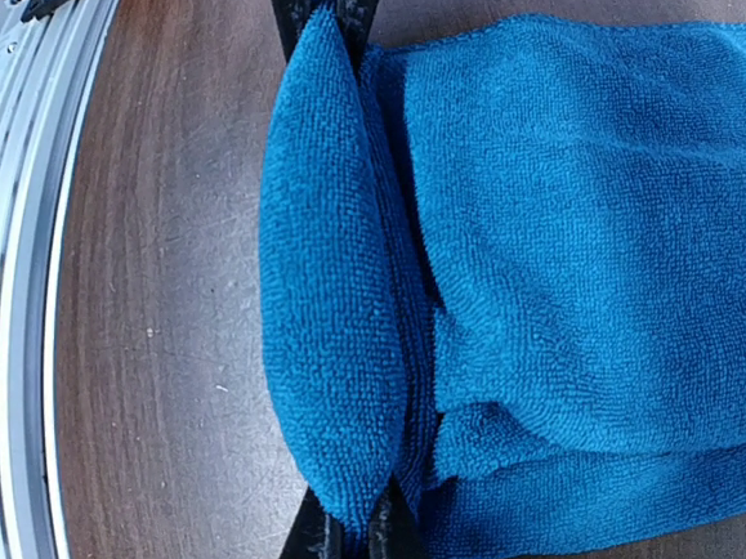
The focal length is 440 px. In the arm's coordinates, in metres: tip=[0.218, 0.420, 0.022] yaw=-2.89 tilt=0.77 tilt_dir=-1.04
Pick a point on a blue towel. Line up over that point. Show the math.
Blue towel: at (506, 220)
Where the gripper would land: (368, 477)
Gap right in the image: about 0.039 m
Gap up in the image: about 0.060 m
Image right, in the arm's axes = (cos(yaw), sin(yaw)) = (cos(-2.89), sin(-2.89)) = (-0.969, -0.249)
Image up, in the arm's axes = (-sin(yaw), cos(yaw)) = (0.249, -0.969)
Move = gap right * image right + gap up * image up = 0.039 * (-0.969, -0.249) + 0.060 * (0.249, -0.969) = (-0.023, -0.068) m
Target = tip + move = (0.218, 0.420) + (-0.023, -0.068) = (0.195, 0.352) m
Distance to move = sqrt((-0.023)^2 + (-0.068)^2) = 0.072 m
Lined up before the move (within 0.02 m)? 0.072 >= 0.02, so no
